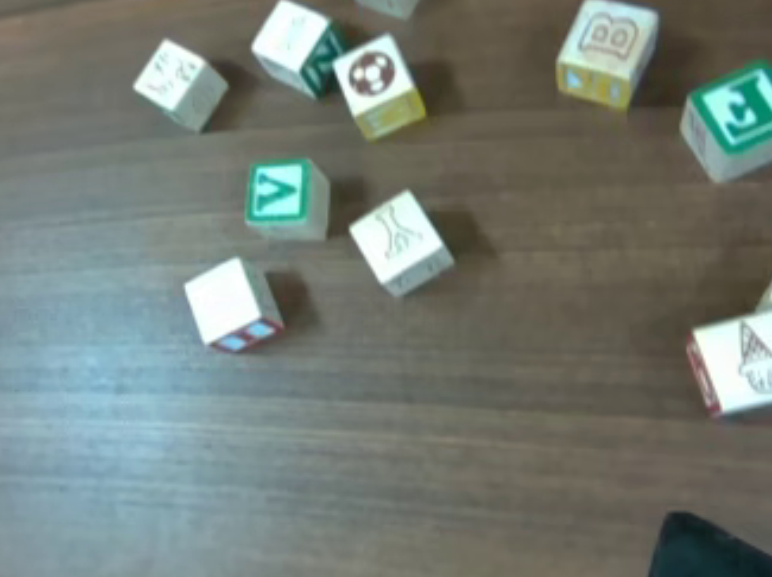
> To drag the green-faced cube seen at (744, 115) toward the centre of the photo, which way should it be pulled, right or left?
Left
> If the robot was trying to centre the plain whitish cube seen at (749, 364), did its aim overshoot to the right?
No
> If the gripper must avoid moving toward the green-faced cube seen at (744, 115), should it shift right or left in the camera image?
Left
> Poking the plain whitish cube seen at (749, 364) so it moves toward the image's vertical centre line: left or right side?
Right
